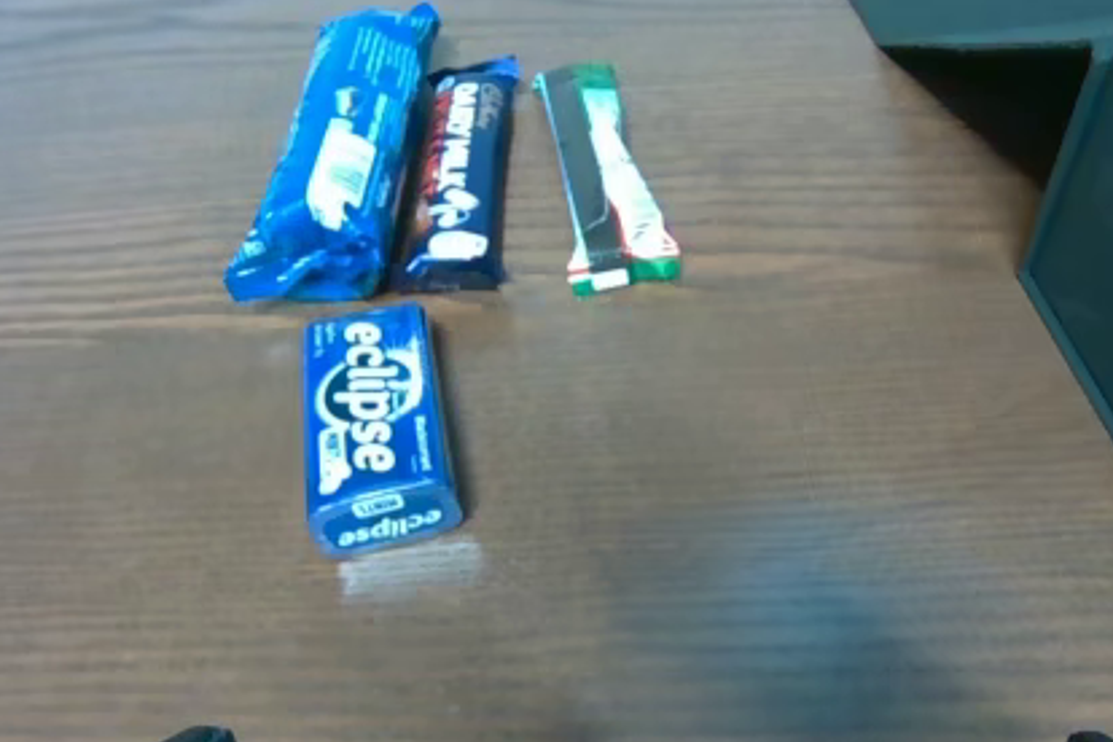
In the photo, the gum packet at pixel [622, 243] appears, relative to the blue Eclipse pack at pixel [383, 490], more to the right.
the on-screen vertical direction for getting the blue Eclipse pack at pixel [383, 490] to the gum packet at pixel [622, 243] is up
